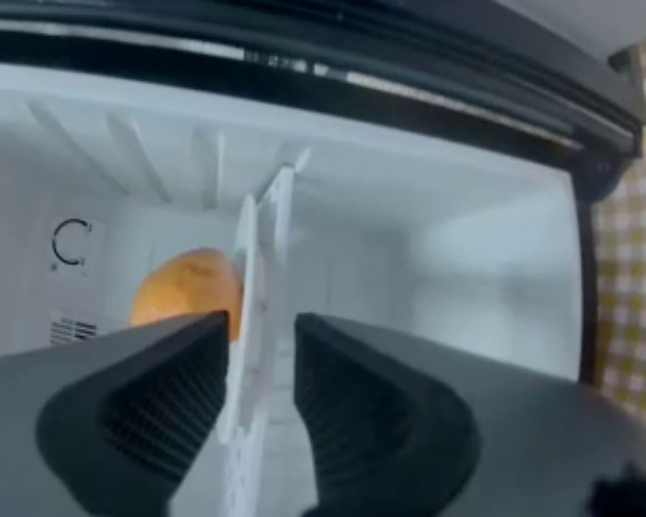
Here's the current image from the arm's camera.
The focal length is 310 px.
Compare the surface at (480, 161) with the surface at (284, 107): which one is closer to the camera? The surface at (284, 107).
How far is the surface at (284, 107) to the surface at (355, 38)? Roughly 43 millimetres in a straight line.
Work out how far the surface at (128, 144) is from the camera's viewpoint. That's 134 millimetres.
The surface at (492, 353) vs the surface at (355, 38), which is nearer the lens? Going with the surface at (355, 38).
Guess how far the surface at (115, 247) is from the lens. The camera is 268 millimetres from the surface at (115, 247).
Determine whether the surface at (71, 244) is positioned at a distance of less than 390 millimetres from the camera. Yes.
